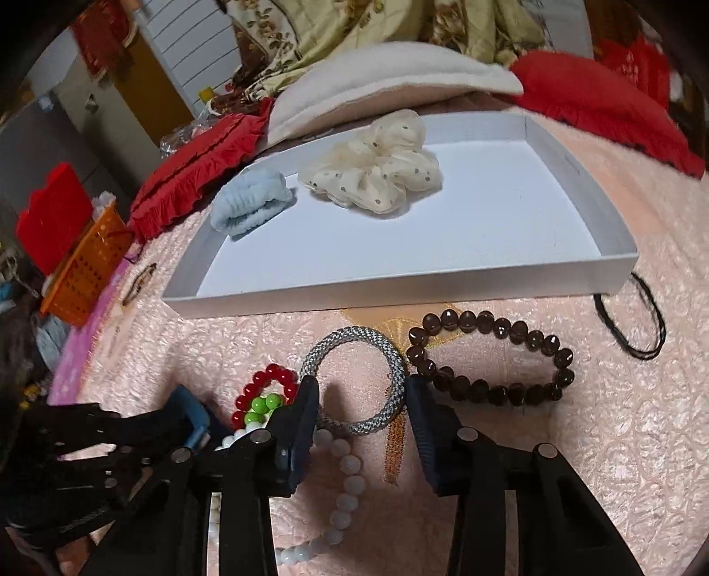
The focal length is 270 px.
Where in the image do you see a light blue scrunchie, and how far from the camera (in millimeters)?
(250, 208), 233 millimeters

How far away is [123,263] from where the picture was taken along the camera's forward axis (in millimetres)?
423

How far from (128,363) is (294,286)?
0.241 meters

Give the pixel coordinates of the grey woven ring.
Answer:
[354, 343]

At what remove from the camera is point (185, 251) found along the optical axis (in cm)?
21.8

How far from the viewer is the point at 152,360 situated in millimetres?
205

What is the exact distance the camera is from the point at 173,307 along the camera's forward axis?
198mm

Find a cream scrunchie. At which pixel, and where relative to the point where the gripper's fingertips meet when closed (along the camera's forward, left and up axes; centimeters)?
[376,168], offset (5.3, -1.4, 14.5)

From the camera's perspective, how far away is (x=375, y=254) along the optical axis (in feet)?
0.577

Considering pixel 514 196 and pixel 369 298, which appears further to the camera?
pixel 514 196

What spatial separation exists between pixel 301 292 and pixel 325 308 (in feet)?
0.067

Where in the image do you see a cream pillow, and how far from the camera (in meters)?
(390,84), 0.259 meters

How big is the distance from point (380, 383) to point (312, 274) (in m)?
0.091

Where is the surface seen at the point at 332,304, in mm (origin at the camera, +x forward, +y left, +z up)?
(157, 14, 6)

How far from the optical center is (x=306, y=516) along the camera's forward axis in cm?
10.4

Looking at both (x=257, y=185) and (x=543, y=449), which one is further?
(x=257, y=185)

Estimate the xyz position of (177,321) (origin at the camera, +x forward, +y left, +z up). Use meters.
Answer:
(0.219, 0.170, -0.006)

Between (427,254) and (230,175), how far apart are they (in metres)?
0.341

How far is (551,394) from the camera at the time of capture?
3.86 inches

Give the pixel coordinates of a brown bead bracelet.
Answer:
(487, 354)

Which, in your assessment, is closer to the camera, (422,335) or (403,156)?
(422,335)

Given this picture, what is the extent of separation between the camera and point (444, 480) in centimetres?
6.3

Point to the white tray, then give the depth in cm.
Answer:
(399, 292), 13.8 cm
